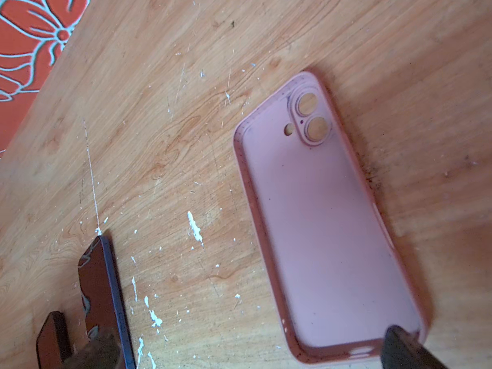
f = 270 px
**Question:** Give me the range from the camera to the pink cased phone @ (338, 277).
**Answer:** Looking through the camera, the pink cased phone @ (338, 277) is about 14.9 cm away.

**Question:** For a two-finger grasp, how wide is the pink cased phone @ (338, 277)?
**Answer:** Measured across, the pink cased phone @ (338, 277) comes to 7.4 cm.

